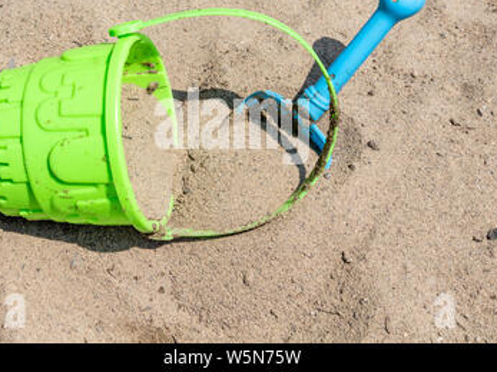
From where the camera is, is the point at (79, 103) the more distant one compared to the point at (145, 98)? Return a boolean.
False
Compute the depth of the bucket handle near (324, 152) in camera coordinates. Use centimetres.
79.4
So how far away from us is the point at (340, 235) in this picture in centimetres?
81.5
